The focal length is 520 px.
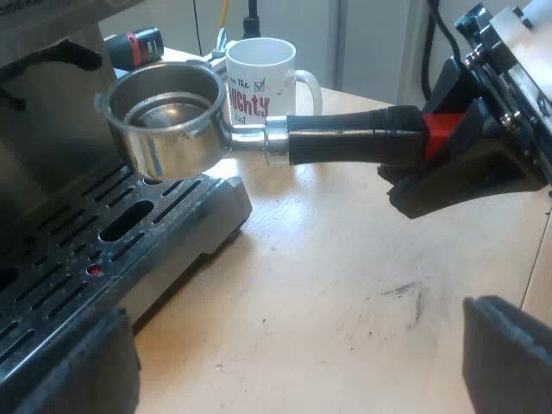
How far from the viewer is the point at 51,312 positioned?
359 millimetres

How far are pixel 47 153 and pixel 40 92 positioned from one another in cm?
5.0

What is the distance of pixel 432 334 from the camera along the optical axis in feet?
1.356

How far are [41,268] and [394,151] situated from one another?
274 mm

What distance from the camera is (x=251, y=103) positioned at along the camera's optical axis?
1.971 ft

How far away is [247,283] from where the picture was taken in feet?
1.492

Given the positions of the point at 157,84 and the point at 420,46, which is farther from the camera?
the point at 420,46

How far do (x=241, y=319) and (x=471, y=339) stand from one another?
32.3 centimetres

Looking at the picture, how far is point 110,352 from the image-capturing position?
10.5 centimetres

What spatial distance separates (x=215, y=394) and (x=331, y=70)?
1197 millimetres

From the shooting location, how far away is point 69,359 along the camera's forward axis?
0.300 feet

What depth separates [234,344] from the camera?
0.406m

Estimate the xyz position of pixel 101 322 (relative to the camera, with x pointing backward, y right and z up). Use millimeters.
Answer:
(-106, -37, -21)

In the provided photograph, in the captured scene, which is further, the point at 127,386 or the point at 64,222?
the point at 64,222

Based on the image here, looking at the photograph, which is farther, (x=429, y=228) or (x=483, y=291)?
(x=429, y=228)

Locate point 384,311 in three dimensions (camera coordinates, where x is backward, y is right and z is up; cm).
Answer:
(-43.0, 8.3, -7.5)

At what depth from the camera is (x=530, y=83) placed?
9.03 inches

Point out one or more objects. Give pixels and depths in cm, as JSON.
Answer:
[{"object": "worktop", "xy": [345, 276], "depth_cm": 46.1}, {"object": "metal holder", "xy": [172, 151], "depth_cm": 26.2}, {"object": "espresso machine", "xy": [43, 112], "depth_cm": 42.3}, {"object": "mug", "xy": [263, 82], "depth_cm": 58.2}]
